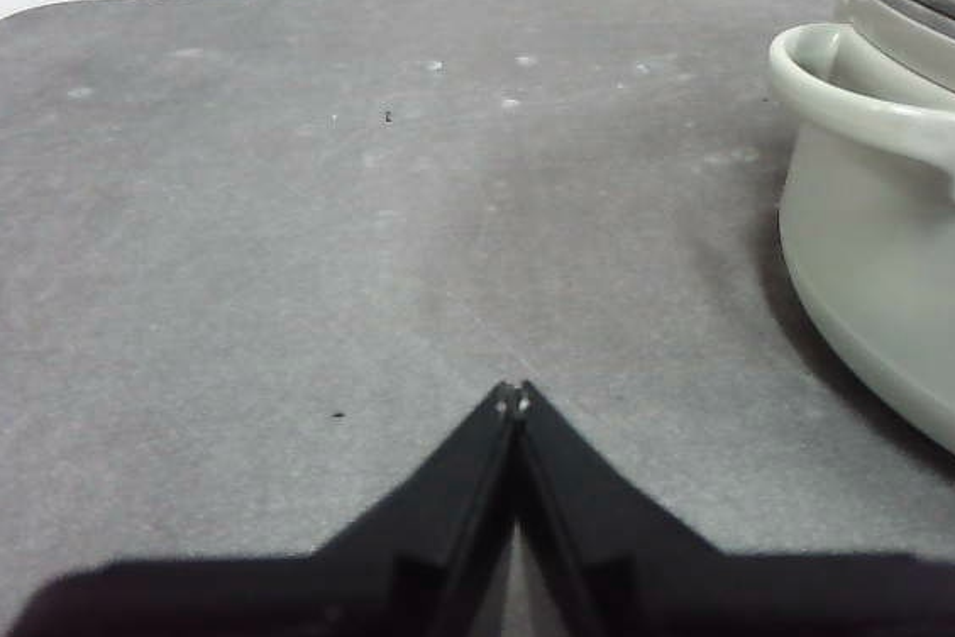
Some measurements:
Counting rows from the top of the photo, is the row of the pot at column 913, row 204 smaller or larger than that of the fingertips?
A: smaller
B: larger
A

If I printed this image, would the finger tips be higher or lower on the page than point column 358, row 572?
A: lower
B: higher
B

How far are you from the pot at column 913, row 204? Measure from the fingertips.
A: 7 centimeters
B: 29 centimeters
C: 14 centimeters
C

